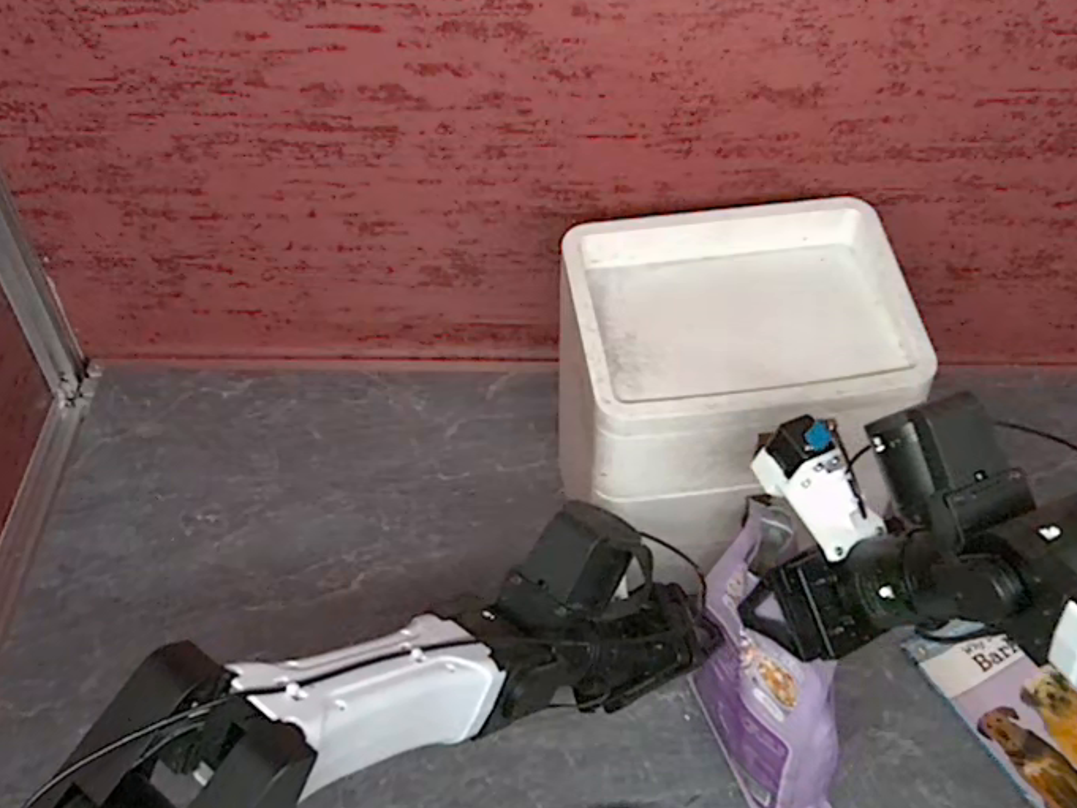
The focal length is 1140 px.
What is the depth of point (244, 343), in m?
1.26
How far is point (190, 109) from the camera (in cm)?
102.8
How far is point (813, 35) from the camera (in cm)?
96.7
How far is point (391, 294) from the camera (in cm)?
119.6
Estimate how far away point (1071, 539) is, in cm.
56.7
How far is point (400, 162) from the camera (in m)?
1.07
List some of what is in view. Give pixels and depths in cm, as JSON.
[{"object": "purple oats bag", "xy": [767, 707], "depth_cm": 82.7}, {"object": "dog picture book", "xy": [1039, 718], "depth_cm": 96.8}, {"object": "white foam box stack", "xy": [683, 339], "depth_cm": 93.4}]
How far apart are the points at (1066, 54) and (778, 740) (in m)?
0.64
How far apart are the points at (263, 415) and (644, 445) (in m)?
0.48
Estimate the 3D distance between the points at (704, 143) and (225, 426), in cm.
56.1
